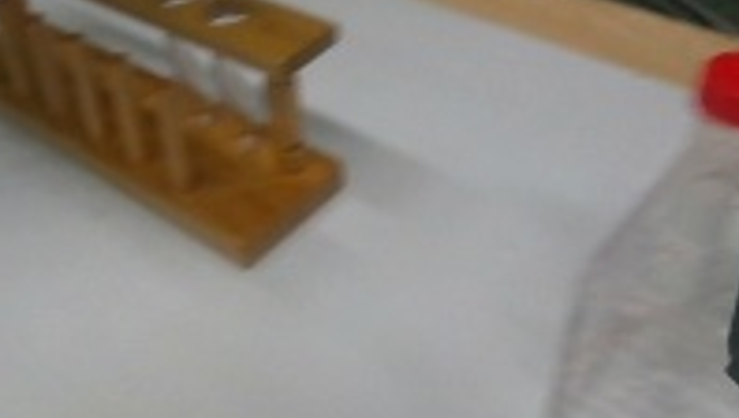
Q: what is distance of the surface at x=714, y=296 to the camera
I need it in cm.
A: The depth is 23.9 cm.
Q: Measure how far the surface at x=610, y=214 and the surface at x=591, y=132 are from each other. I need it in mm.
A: 57 mm
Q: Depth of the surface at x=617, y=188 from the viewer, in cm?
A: 37.7 cm or so.
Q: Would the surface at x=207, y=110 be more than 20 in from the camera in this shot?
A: No
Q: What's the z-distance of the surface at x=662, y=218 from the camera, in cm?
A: About 25.8 cm.
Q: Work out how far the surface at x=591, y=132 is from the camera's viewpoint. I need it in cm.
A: That's 40.6 cm.
